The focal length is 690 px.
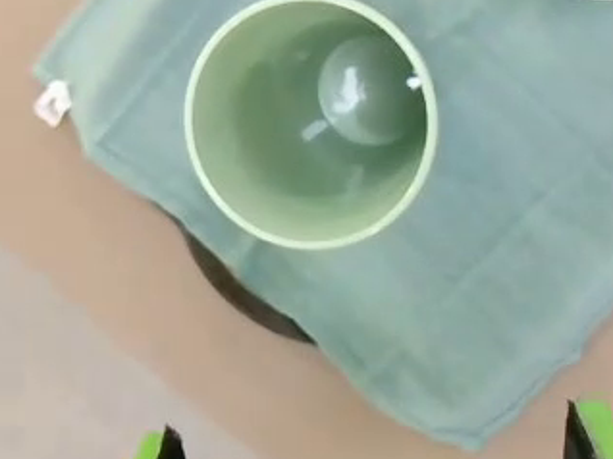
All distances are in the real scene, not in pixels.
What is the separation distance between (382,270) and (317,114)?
98 mm

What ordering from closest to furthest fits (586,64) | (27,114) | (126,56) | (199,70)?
(199,70)
(586,64)
(126,56)
(27,114)

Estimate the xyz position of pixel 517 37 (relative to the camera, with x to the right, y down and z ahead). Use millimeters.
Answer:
(112, -103, 350)

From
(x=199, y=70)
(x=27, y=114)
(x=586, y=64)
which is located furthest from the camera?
(x=27, y=114)

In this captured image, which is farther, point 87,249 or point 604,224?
point 87,249

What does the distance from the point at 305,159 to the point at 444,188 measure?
7.9 cm

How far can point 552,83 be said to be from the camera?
352mm

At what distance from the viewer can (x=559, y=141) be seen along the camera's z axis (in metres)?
0.359

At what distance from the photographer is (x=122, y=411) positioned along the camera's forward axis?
54.16 inches

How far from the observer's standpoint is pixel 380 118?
0.376 m

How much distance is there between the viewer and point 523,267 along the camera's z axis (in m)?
0.378

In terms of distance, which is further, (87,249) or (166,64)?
(87,249)

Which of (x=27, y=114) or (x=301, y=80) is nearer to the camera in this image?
(x=301, y=80)

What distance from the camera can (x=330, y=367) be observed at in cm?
43.2

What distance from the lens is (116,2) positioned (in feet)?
1.300

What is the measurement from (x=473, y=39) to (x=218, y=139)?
16.9 centimetres

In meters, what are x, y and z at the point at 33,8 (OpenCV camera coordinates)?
(-0.177, -0.141, 0.411)

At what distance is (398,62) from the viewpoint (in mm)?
366

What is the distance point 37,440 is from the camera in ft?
4.783

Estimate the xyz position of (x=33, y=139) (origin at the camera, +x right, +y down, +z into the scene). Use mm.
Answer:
(-181, -59, 436)

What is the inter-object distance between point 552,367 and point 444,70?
189 millimetres

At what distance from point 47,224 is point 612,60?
36.6 cm

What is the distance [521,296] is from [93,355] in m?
1.146
